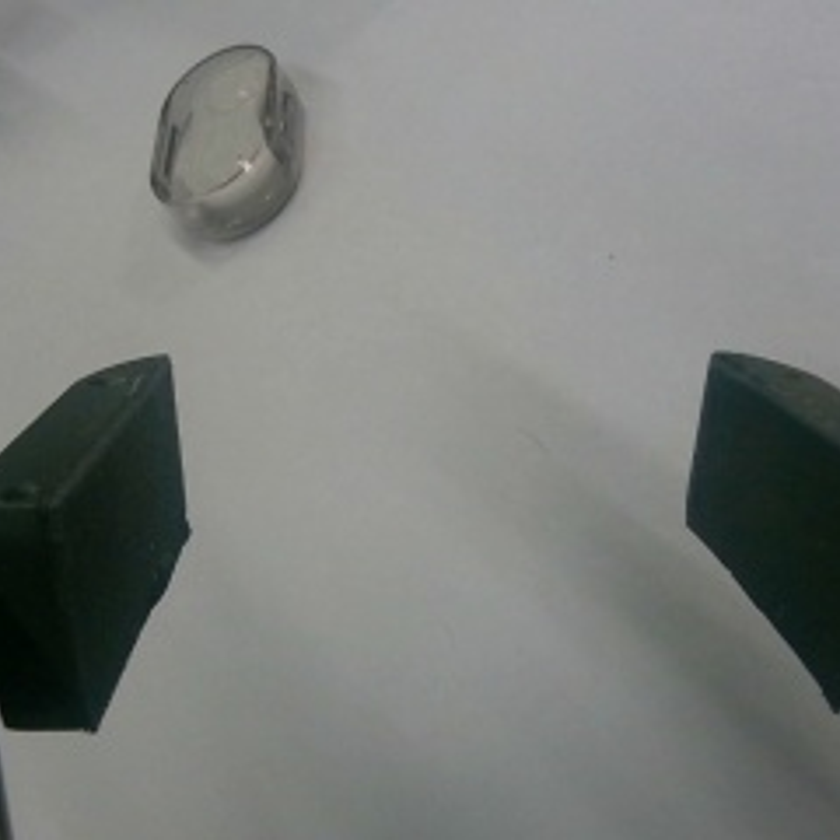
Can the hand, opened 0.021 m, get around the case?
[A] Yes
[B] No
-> B
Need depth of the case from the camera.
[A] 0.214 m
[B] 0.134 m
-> A
